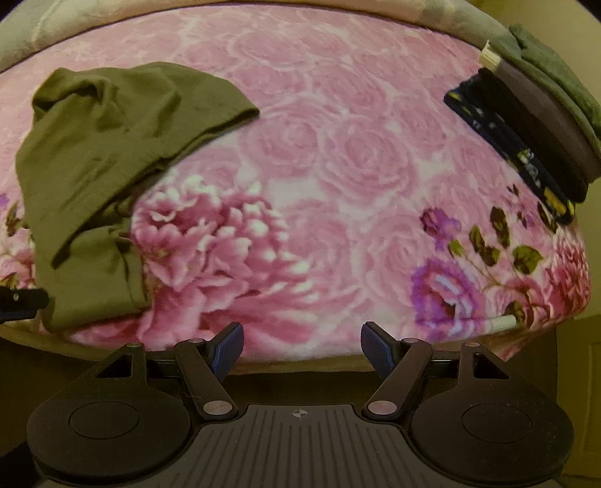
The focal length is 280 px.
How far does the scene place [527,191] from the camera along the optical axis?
0.352 m

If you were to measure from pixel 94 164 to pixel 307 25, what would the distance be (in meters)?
0.505

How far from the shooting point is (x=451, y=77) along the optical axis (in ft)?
1.451

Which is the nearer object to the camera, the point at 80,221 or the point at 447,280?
the point at 80,221

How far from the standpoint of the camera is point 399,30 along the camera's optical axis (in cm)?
49.9

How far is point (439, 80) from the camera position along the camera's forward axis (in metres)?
0.427

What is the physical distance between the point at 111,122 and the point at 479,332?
49.3 cm

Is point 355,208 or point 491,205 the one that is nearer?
point 355,208

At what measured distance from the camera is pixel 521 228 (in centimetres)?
32.2

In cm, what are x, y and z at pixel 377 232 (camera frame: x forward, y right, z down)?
(28.2, 7.9, -2.9)

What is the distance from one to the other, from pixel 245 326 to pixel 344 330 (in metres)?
0.088

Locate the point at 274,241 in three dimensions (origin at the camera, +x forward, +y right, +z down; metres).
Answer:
(0.264, -0.024, -0.017)

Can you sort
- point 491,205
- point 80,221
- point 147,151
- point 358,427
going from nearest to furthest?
point 358,427, point 80,221, point 147,151, point 491,205

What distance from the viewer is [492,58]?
0.263m

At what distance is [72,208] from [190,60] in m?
0.320

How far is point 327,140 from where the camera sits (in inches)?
12.45

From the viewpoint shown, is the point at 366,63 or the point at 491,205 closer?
the point at 491,205

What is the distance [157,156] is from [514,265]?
0.454m

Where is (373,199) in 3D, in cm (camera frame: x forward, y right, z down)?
(29.5, 8.0, -6.7)

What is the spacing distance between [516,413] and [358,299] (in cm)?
21.0

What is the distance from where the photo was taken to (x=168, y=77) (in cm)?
28.7

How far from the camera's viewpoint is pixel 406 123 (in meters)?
0.353

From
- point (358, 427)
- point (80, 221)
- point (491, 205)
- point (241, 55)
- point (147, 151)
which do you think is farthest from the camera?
point (241, 55)
